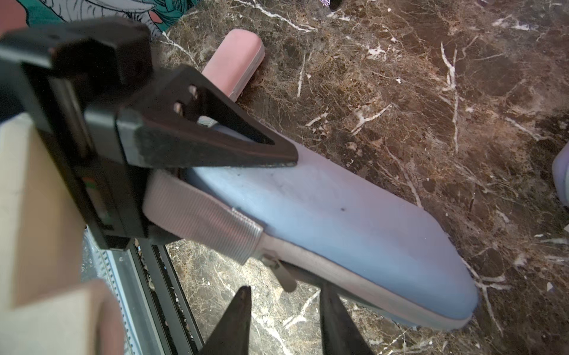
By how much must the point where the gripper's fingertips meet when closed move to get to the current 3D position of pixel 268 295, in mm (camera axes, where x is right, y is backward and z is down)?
(-18, -182, 96)

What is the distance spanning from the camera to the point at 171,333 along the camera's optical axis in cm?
29.4

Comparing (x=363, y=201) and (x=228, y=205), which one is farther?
(x=363, y=201)

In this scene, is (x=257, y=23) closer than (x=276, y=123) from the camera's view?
No

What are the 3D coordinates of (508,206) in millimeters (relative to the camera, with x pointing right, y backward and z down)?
(274, -240, 27)

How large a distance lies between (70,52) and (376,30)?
1.364 ft

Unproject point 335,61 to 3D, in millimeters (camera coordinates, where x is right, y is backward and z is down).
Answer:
(94, -345, -195)

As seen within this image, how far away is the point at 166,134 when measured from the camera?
7.4cm

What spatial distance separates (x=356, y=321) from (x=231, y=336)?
0.791ft

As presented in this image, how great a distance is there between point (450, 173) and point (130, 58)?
13.37 inches

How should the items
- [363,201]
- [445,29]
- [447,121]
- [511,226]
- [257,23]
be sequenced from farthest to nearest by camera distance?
[257,23], [445,29], [447,121], [511,226], [363,201]

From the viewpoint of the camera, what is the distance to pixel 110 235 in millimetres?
108

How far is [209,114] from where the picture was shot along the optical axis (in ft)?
0.386

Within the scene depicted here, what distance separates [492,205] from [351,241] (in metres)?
0.270

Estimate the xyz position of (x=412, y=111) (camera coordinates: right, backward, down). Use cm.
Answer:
(19.3, -29.4, -9.8)

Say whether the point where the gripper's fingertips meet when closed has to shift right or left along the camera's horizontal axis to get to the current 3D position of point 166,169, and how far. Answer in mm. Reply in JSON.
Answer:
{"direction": "left", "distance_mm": 51}

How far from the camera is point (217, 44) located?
422 mm

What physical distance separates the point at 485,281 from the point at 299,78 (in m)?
0.366

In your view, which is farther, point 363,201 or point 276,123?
point 276,123

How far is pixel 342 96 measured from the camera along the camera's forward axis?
32.6cm

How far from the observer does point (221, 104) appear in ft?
0.373

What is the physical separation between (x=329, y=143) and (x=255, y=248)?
9.86 inches

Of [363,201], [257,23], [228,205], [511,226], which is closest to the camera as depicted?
[228,205]

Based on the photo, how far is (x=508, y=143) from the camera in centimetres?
25.7

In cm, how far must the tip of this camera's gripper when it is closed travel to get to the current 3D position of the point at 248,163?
6.2

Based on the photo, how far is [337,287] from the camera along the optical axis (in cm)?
9.6

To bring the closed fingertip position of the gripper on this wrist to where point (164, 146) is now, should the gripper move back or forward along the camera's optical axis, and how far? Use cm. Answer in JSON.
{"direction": "back", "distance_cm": 1.9}
